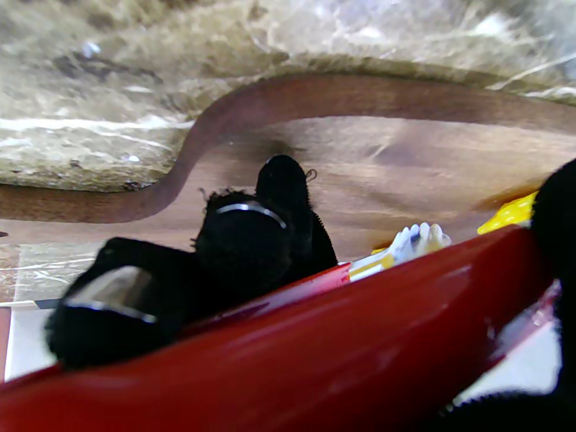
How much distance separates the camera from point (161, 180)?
13.9 centimetres

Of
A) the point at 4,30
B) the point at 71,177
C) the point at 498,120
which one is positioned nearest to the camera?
the point at 4,30

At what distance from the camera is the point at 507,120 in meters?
0.108

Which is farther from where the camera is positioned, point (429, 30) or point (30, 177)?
point (30, 177)

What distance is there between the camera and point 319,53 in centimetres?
8.7

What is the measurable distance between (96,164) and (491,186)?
0.578ft

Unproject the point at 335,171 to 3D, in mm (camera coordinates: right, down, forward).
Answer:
(18, -17, 124)

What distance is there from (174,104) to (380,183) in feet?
0.288

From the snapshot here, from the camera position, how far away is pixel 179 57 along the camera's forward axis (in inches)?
3.25

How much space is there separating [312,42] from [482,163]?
0.302ft

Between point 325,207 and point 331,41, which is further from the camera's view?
point 325,207

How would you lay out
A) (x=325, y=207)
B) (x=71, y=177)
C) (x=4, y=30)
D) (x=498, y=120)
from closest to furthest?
(x=4, y=30) < (x=498, y=120) < (x=71, y=177) < (x=325, y=207)

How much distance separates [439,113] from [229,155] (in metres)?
0.065

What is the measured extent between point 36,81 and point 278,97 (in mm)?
63

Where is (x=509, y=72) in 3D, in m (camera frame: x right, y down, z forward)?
(0.071, -0.046, 0.105)

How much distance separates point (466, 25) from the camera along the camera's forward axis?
0.278 feet

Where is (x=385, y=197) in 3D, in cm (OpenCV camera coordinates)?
(4.6, -0.9, 15.6)

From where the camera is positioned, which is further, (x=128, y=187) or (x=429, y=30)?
(x=128, y=187)

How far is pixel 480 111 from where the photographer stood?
0.105m

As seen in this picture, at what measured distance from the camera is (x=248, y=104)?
0.093m

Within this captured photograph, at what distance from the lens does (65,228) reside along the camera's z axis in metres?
0.143

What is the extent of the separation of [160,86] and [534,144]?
13.3 cm

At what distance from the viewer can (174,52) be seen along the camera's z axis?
8.1 cm
